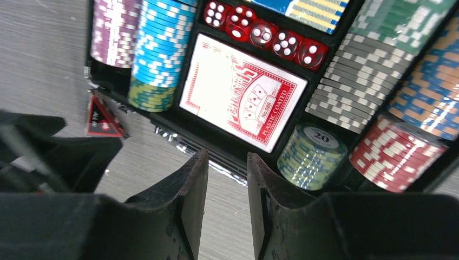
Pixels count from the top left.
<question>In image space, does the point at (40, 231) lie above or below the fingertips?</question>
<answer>Below.</answer>
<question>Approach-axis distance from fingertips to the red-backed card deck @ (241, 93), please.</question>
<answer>0.057 metres.</answer>
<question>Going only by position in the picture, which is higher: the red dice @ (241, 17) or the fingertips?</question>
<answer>The red dice @ (241, 17).</answer>
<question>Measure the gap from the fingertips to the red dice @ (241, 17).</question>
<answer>0.099 metres.</answer>
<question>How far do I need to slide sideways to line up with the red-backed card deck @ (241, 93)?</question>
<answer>Right: 0.011 metres.</answer>
